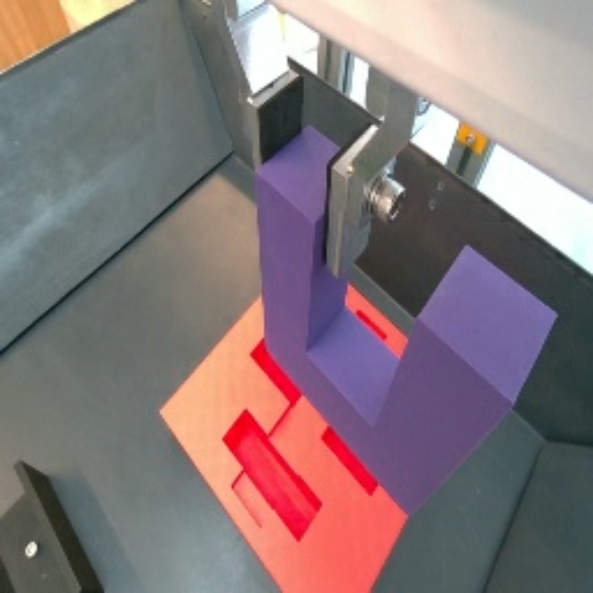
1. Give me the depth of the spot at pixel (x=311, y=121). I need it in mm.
500
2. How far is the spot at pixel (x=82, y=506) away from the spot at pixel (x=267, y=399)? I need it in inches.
8.5
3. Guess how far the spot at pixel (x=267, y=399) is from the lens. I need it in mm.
377
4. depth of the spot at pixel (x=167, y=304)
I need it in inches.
19.2
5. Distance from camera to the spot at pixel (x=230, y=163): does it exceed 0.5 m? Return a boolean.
true
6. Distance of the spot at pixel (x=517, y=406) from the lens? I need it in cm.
42.2
